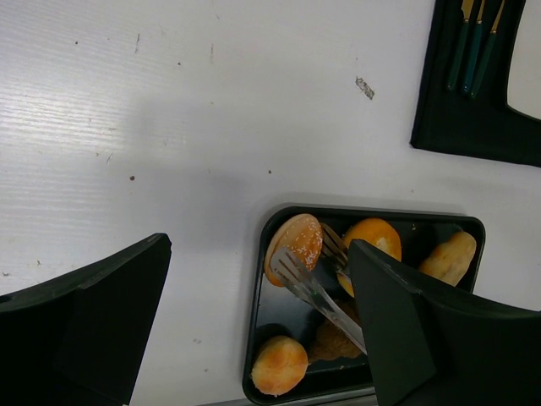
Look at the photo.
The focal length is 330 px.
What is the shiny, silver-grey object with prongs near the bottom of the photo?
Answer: It is a fork or a pair of fork-like serving tongs.
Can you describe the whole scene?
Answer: A white tabletop with a few small marks and crumbs is seen from above, with two dark gripper fingers reaching in from the bottom. Between and behind them is a black tray of bread rolls and other baked-looking food, with a silver pronged utensil over it. In the top right corner, cutlery with dark green handles lies on a dark surface beside part of a pale object.
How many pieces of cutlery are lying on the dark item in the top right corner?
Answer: Three pieces.
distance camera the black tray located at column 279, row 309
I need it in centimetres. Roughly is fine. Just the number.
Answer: 39
